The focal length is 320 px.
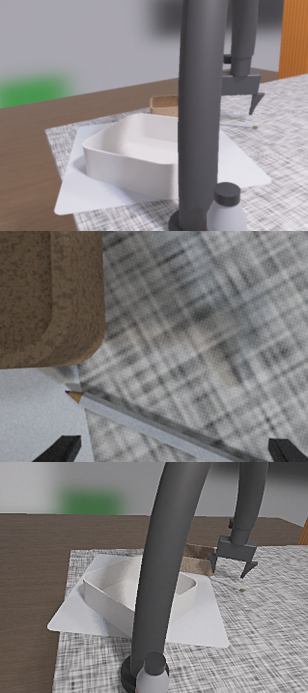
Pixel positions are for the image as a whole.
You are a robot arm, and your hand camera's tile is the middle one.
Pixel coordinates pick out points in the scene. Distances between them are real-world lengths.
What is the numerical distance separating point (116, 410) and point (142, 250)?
0.090 m

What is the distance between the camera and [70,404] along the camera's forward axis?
7.04 inches

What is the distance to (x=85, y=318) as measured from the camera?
142mm

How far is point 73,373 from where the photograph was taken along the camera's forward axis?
7.07 inches

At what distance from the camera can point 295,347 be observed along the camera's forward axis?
172 millimetres

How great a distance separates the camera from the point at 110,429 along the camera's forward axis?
6.99 inches

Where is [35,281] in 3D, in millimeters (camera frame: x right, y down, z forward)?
(-65, -36, 181)

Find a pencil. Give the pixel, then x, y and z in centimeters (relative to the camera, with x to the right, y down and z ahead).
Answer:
(181, 441), at (1.4, 5.0, 16.5)

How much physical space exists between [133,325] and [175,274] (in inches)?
1.46

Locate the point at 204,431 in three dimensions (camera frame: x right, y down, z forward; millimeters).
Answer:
(28, 47, 173)

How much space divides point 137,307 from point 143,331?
0.014 metres

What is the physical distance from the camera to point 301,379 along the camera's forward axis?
170mm

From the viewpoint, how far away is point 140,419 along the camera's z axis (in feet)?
0.554

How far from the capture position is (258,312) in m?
0.174
